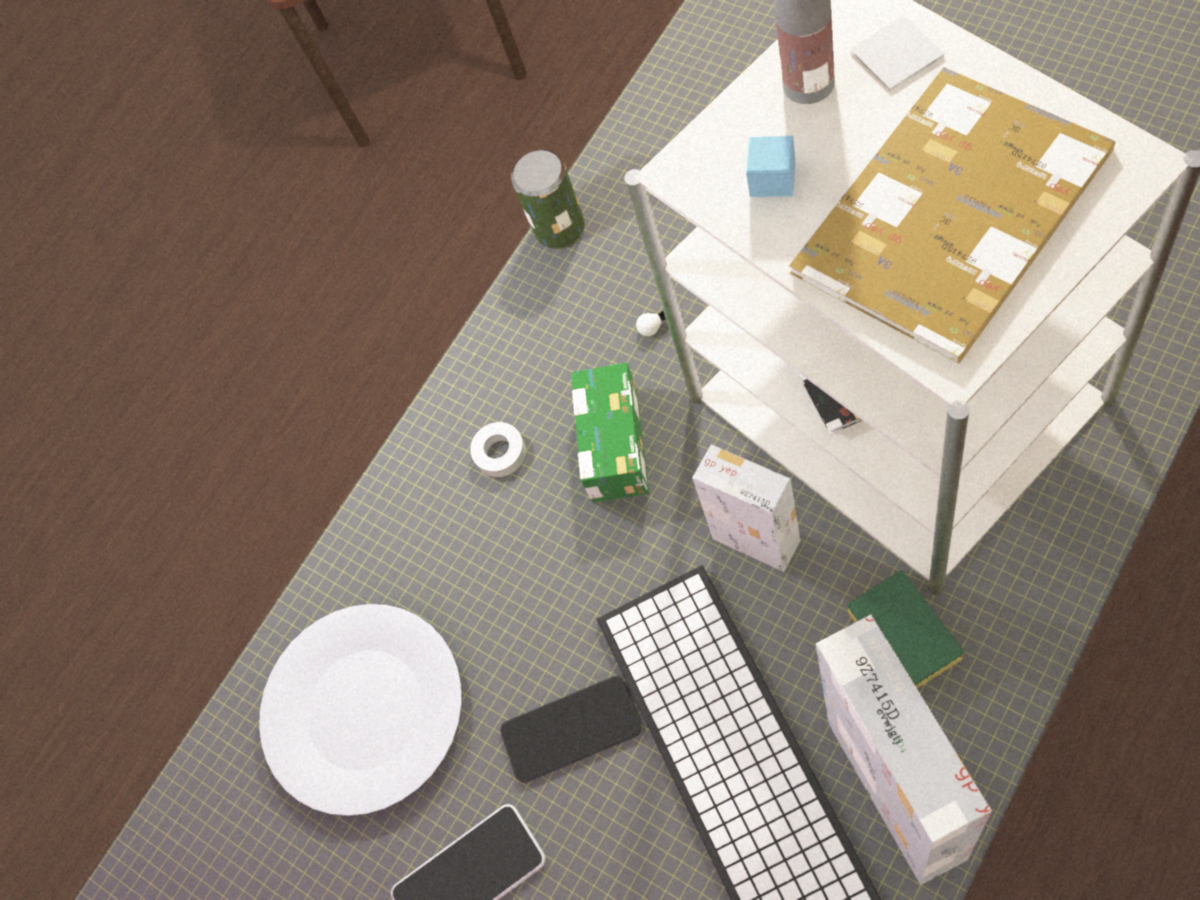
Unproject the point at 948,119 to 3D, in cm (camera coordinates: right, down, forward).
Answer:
(28.7, -27.2, 106.0)

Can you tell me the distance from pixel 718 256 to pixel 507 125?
1.692 meters

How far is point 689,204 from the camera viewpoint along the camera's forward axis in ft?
3.576

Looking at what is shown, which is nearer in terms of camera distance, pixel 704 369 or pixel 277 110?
pixel 704 369

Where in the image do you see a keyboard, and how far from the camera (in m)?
(731, 748), 1.308 m

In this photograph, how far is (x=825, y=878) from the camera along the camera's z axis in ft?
4.068

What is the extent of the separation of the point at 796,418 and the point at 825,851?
16.76 inches

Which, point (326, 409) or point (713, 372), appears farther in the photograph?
point (326, 409)

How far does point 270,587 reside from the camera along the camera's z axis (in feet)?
8.067

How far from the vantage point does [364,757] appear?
1.394m

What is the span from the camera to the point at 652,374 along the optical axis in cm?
152.1

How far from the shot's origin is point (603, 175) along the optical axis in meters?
1.654

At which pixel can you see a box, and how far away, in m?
(748, 507), 1.256 m

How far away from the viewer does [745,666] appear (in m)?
1.343

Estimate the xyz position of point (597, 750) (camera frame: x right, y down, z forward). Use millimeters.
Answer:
(-3, 314, 1344)

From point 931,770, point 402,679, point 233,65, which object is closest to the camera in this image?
point 931,770

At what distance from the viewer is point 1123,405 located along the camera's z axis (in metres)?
1.393

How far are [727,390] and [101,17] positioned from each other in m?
2.425

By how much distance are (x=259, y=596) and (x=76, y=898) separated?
1.082 metres
